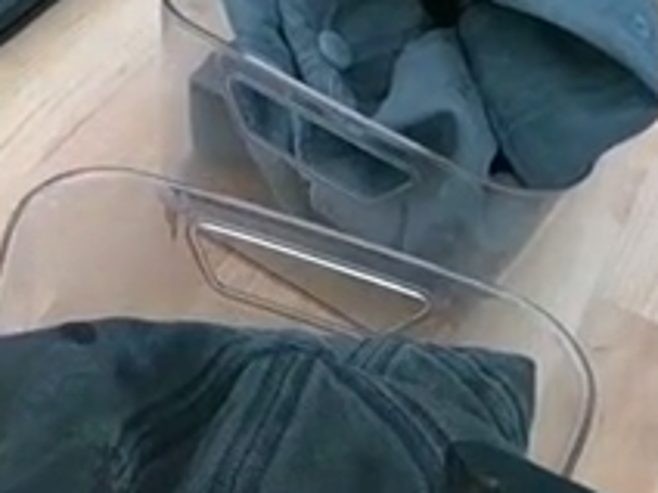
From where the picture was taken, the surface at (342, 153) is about 37.3 centimetres away.
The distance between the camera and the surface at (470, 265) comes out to 39.2 centimetres.
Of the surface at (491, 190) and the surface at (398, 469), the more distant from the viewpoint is the surface at (491, 190).
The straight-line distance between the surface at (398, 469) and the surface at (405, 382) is 2.3 centimetres.
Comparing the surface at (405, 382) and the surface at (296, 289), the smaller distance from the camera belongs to the surface at (405, 382).
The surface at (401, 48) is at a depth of 40.0 centimetres.
